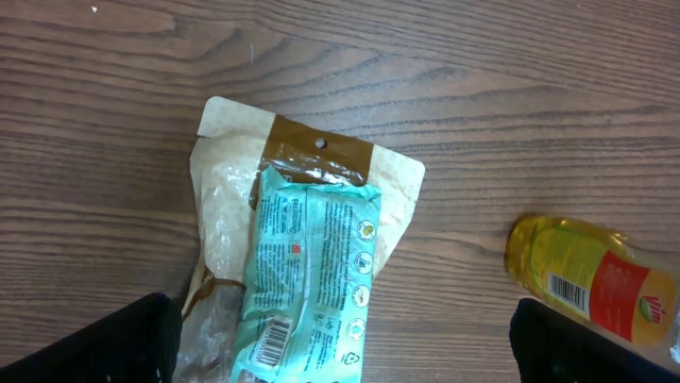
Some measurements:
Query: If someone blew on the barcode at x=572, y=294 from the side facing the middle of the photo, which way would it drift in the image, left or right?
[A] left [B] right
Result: B
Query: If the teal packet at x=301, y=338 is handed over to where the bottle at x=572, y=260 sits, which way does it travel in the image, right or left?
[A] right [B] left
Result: A
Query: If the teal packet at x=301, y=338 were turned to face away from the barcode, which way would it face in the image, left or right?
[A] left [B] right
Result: A
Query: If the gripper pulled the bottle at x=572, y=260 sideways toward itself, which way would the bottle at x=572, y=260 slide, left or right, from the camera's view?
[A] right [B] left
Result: B
